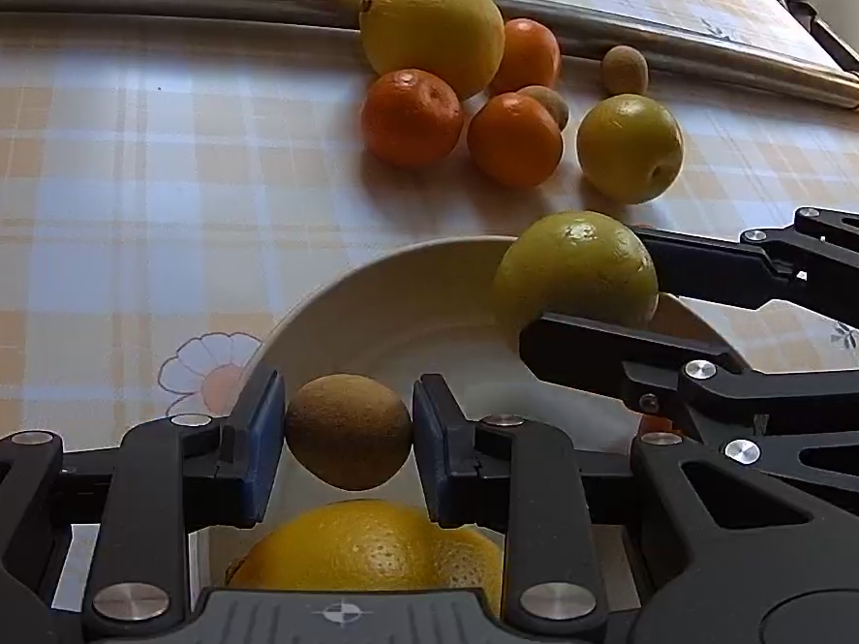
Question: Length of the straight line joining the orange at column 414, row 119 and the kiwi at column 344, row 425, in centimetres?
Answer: 15.5 cm.

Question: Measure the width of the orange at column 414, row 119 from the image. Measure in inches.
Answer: 1.5 in.

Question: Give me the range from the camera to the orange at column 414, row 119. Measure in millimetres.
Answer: 262 mm.

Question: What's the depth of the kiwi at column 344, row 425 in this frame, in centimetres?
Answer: 12.8 cm.

